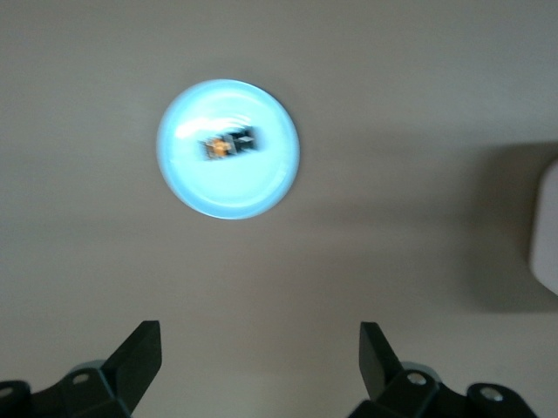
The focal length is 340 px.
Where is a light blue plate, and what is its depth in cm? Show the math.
Location: (239, 186)
Edge pixels: (157, 149), (298, 149)
Apparent size = 298 - 157 = 141 px
Actual size ≈ 19.1 cm
Distance = focal length * actual size / apparent size = 340 * 19.1 / 141 = 46.1 cm
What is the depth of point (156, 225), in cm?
50.0
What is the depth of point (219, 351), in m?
0.55
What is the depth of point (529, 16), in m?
0.42
